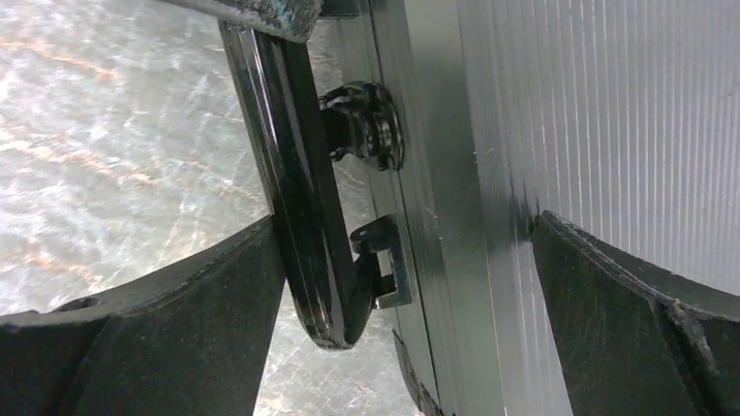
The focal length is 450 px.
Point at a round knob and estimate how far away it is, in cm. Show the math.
Pixel: (367, 127)
Opposite edges: (353, 81), (369, 161)
Size in the image = √((369 − 353)² + (161 − 81)²) = 82 px
Physical size ≈ 2.7 cm
Depth = focal length × physical size / size in the image = 450 × 2.7 / 82 = 14.8 cm
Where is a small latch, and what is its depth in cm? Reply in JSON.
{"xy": [382, 266], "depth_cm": 17.0}
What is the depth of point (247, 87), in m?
0.11
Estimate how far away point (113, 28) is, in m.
0.18
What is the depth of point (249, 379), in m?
0.11
